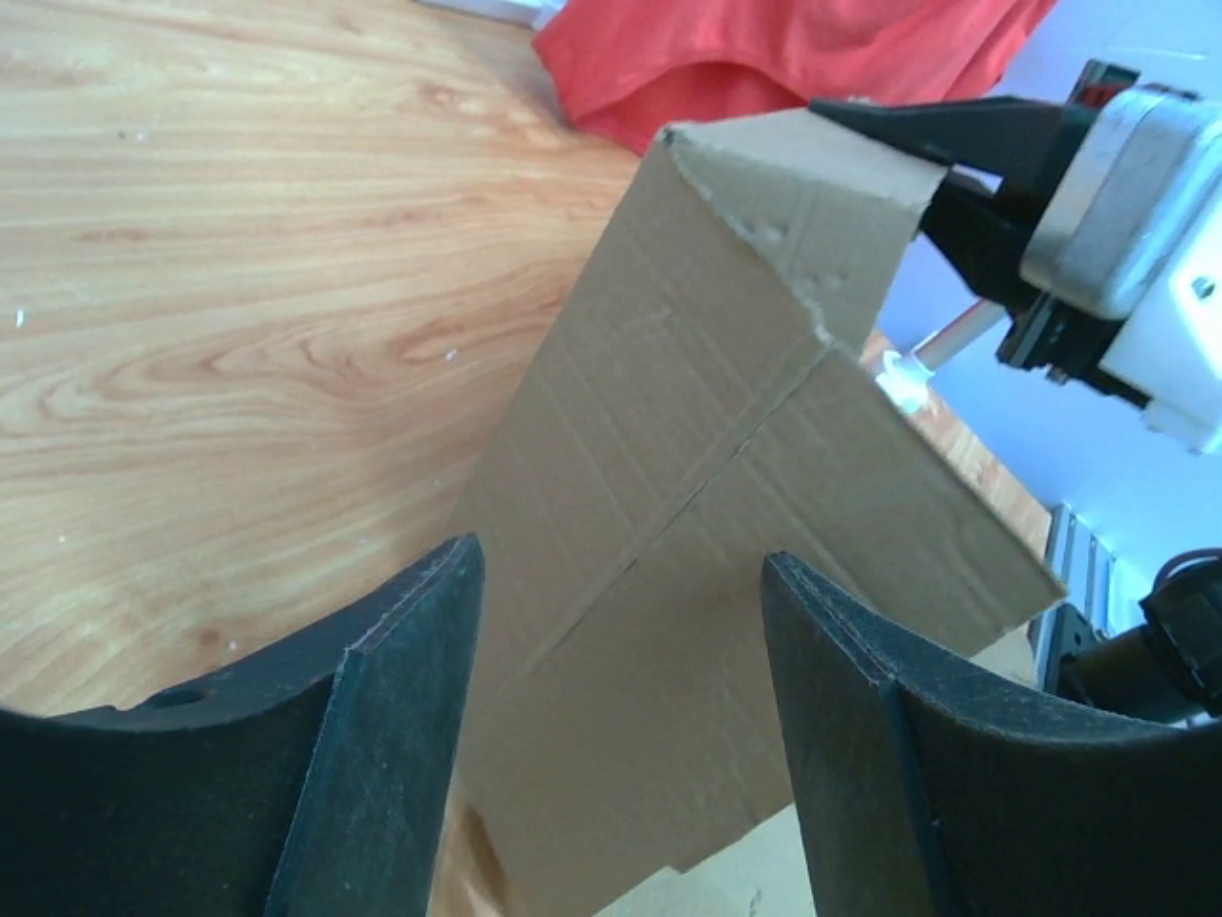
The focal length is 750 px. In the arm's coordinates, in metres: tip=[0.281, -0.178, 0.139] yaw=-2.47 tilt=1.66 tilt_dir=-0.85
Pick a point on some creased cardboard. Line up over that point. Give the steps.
Creased cardboard: at (697, 428)
Spot straight below the gripper: (389, 784)
Gap right in the picture: about 0.008 m
Gap up in the picture: about 0.027 m
Picture right, in the arm's axes = (cos(yaw), sin(yaw)) = (cos(-2.47), sin(-2.47)) = (-0.783, -0.622)
Picture up, in the arm's axes = (-sin(yaw), cos(yaw)) = (0.622, -0.783)
Move = gap right * picture right + gap up * picture up = 0.008 * (-0.783, -0.622) + 0.027 * (0.622, -0.783) = (0.011, -0.026) m
Target = tip + move = (0.281, -0.178) + (0.011, -0.026) = (0.292, -0.204) m
Distance to move = sqrt(0.011^2 + (-0.026)^2) = 0.028 m
Lined up to begin with (within 0.02 m)? 0.028 >= 0.02, so no
